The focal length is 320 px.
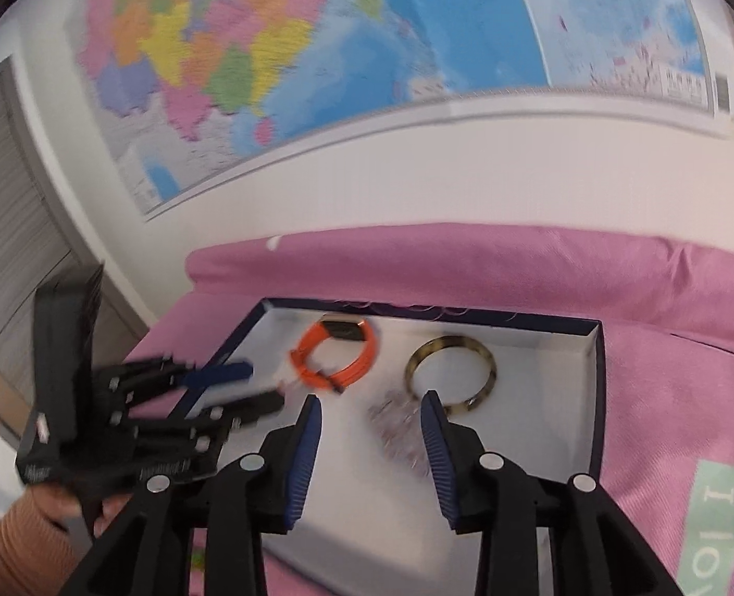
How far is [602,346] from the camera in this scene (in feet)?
0.470

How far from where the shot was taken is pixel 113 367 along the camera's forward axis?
0.173 m

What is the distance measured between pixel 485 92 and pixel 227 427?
27.6cm

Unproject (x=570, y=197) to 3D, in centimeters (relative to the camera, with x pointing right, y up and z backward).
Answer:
(15.7, 8.2, -20.4)

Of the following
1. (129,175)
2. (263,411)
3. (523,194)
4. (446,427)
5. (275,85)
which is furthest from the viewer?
(129,175)

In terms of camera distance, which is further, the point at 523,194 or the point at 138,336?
the point at 138,336

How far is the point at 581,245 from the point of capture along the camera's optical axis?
206mm

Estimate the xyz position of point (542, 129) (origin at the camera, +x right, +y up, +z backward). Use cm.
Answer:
(12.5, 12.5, -18.3)

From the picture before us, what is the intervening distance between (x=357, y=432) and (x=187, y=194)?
0.475 metres

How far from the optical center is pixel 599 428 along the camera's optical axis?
11.6 cm

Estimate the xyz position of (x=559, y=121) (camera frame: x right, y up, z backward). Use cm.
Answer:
(13.5, 12.9, -17.2)

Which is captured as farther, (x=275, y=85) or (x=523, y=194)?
(x=275, y=85)

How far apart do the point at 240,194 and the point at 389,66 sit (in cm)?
27.1

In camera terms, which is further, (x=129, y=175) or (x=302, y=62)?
(x=129, y=175)

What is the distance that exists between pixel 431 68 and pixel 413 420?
0.815 feet

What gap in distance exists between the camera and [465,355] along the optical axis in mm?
212

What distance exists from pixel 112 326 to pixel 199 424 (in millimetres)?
1407

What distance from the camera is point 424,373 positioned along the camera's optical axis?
21.2 cm

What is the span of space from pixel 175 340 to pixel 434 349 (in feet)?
1.178

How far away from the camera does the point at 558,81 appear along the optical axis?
151 mm

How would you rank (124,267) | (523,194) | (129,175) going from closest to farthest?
(523,194) → (129,175) → (124,267)

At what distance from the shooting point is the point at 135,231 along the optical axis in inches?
27.62

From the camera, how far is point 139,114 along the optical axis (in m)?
0.366
